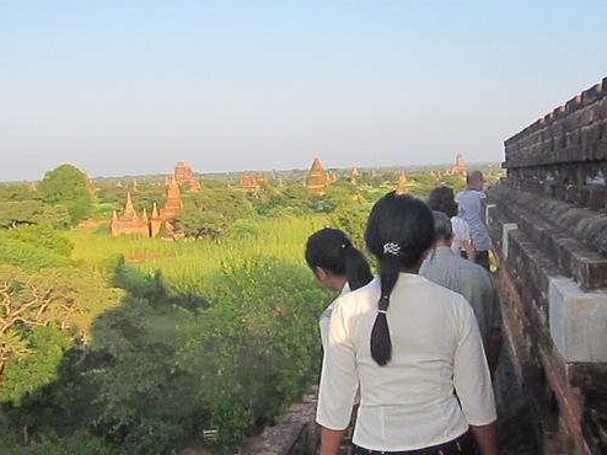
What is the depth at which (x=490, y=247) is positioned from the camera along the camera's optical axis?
6689mm

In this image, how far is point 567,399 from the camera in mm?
2363

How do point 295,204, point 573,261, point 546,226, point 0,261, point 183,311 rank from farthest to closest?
point 295,204
point 0,261
point 183,311
point 546,226
point 573,261

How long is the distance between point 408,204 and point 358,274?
55 cm

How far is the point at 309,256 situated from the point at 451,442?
2.88 feet

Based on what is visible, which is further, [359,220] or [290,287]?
[359,220]

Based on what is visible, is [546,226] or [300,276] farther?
[300,276]

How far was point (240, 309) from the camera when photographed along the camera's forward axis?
1584 cm

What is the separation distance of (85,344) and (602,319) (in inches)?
689

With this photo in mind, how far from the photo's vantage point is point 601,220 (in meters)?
2.28

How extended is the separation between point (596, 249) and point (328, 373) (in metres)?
0.77

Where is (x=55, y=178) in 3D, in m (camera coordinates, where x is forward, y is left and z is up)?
(66.24, 20.75, 4.07)

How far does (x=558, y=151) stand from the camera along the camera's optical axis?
3.21 m

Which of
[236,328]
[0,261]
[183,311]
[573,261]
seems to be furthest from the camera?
[0,261]

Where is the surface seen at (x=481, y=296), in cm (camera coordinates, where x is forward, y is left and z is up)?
(310, -68, -27)

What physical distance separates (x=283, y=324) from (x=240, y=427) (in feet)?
7.44

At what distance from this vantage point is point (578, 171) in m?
2.95

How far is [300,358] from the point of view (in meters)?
15.2

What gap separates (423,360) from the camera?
1998 mm

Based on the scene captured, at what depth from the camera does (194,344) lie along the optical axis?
15988 millimetres

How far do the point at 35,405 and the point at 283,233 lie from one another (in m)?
20.0

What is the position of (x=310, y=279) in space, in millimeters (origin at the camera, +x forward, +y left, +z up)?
(17050, -141, -1122)
